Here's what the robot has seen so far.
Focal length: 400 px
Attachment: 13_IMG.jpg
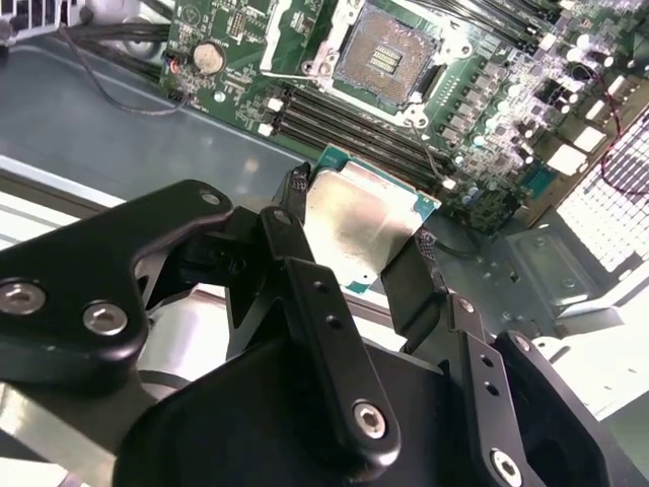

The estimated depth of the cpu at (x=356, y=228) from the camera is 156 mm.
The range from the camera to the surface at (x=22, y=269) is 63 mm.
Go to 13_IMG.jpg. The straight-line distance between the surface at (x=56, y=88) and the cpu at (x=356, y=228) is 225 mm.
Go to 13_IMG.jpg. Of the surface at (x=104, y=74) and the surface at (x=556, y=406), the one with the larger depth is the surface at (x=104, y=74).
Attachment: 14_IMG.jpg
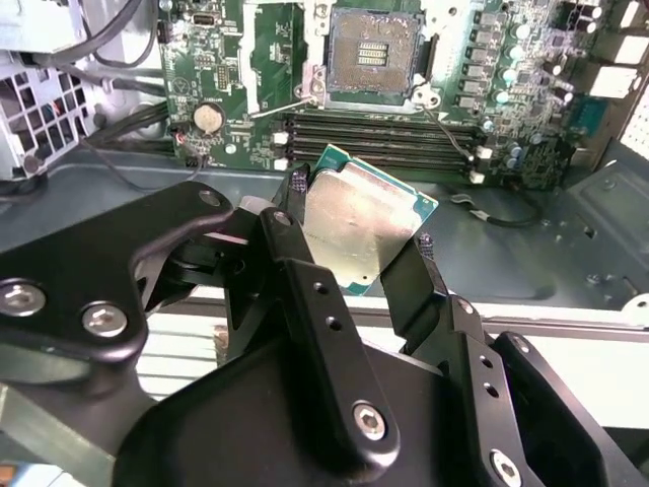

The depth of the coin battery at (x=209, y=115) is 287 mm.
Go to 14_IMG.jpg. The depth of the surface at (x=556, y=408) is 96 mm.
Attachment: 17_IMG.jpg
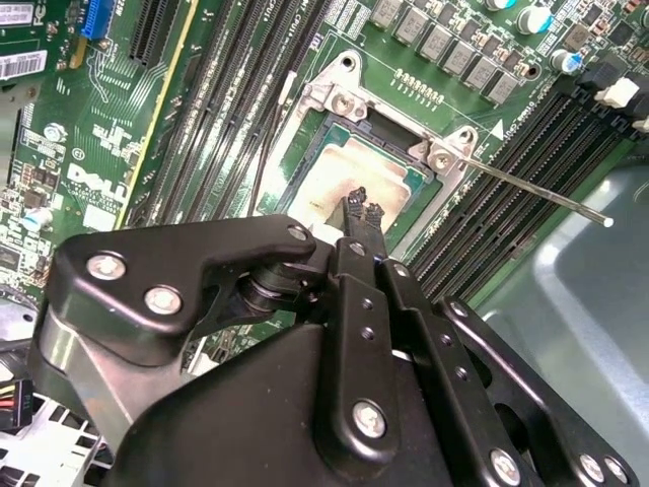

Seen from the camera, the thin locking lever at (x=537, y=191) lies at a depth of 120 mm.
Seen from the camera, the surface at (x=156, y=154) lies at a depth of 150 mm.
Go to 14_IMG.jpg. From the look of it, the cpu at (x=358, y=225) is 154 mm from the camera.
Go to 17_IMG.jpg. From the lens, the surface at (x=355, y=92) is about 153 mm away.
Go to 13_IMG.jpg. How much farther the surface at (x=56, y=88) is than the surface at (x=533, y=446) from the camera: 154 mm.
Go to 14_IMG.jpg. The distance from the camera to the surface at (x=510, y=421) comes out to 80 mm.
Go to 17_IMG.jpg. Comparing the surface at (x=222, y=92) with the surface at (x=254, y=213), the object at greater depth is the surface at (x=254, y=213).
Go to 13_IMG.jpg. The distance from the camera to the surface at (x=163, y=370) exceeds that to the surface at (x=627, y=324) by 156 mm.
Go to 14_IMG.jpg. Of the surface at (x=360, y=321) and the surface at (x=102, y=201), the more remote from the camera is the surface at (x=102, y=201).
